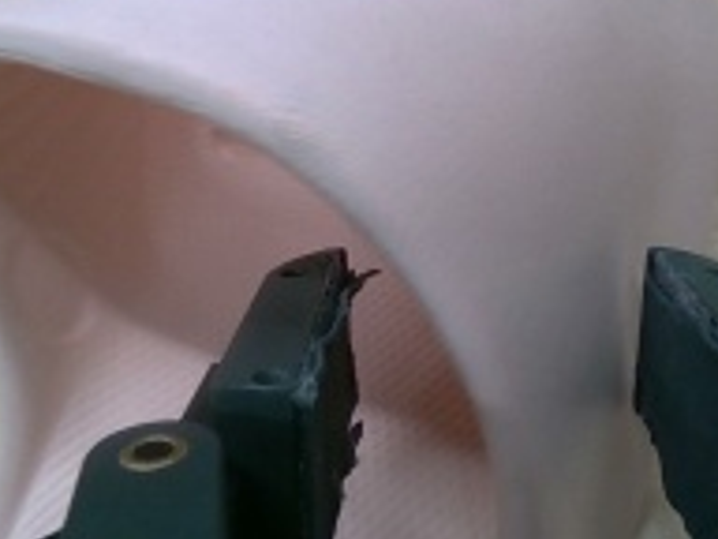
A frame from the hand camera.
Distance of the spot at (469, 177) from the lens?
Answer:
About 86 millimetres
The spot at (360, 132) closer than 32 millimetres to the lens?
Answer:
No
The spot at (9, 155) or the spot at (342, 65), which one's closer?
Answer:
The spot at (342, 65)
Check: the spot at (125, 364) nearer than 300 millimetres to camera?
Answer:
Yes
